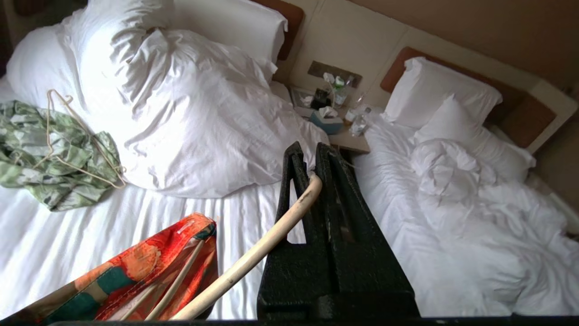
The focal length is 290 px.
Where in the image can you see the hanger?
[253, 255]

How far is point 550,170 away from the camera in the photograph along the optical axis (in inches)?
86.75

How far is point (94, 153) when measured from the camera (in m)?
0.876

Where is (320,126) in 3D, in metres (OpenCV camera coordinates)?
(0.165, -0.202, 1.598)

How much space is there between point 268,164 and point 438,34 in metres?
1.397

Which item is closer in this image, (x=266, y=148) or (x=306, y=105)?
(x=266, y=148)

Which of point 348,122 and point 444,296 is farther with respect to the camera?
point 348,122

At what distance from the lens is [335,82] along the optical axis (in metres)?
1.797

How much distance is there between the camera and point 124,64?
32.57 inches

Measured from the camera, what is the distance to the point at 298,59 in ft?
5.627

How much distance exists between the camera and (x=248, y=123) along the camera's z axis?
38.78 inches

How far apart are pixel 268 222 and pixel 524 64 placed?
6.810 feet

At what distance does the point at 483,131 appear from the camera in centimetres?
185.9

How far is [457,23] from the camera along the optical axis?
1.685 meters

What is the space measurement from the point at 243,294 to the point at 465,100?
180.1 cm

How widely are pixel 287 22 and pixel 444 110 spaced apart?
3.666ft

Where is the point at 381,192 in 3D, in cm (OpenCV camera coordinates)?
(46.8, 14.7, 150.3)

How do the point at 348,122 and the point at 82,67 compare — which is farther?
the point at 348,122
